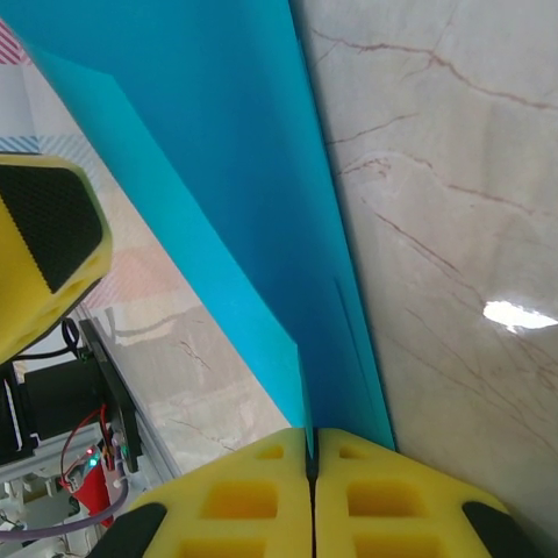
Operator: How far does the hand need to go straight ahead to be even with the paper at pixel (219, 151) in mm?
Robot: Approximately 15 mm
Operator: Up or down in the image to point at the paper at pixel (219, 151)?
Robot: Up
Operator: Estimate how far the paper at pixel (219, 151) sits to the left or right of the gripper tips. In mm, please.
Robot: Left 17 mm
